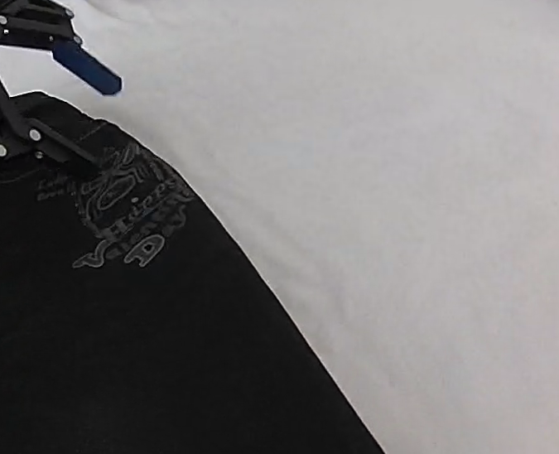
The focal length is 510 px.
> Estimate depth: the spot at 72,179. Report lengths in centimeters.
29 cm
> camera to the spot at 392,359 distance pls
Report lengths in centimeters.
20 cm
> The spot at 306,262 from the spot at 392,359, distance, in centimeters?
7 cm
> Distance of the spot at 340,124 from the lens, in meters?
0.34 m
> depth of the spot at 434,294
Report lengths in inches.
9 in
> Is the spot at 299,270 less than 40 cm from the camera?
yes
